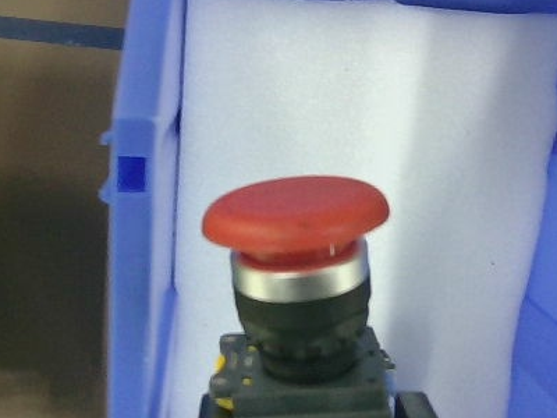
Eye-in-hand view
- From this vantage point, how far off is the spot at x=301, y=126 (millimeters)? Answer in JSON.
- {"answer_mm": 301}
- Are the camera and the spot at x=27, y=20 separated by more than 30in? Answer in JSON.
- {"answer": false}
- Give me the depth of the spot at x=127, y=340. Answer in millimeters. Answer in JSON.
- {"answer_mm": 197}
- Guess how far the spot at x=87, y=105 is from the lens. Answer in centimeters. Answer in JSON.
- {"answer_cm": 29.5}
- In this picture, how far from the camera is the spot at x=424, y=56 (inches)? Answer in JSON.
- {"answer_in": 11.7}
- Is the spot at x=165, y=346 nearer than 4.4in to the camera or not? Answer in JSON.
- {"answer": false}
